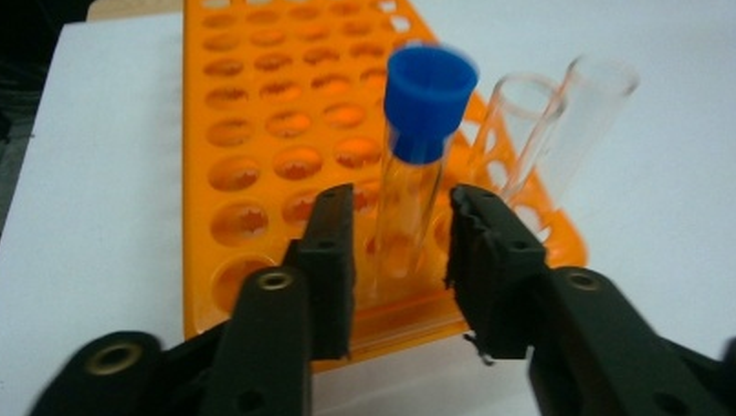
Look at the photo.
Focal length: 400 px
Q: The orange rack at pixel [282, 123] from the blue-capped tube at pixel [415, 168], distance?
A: 9.4 cm.
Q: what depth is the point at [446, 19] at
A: 31.1 cm.
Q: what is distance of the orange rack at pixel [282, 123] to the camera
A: 15.9 cm.
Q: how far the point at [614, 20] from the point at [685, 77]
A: 8.0 cm.
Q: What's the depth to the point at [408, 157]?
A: 7.9 cm.
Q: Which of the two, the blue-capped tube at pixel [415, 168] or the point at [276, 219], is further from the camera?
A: The point at [276, 219].
